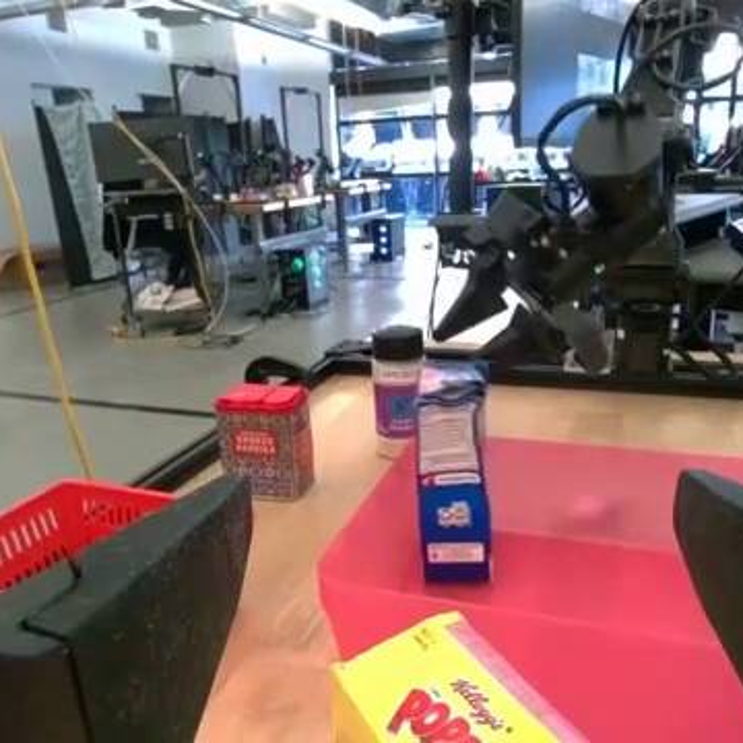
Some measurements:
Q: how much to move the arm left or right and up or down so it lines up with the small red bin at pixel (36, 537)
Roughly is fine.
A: left 233 millimetres, down 176 millimetres
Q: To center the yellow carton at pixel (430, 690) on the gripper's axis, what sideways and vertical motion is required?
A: left 2 millimetres, down 71 millimetres
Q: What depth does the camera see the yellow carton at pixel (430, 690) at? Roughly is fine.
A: ~162 millimetres
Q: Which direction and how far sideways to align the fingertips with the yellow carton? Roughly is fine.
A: left 2 millimetres
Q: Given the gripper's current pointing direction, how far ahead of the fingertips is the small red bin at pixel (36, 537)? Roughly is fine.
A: ~253 millimetres
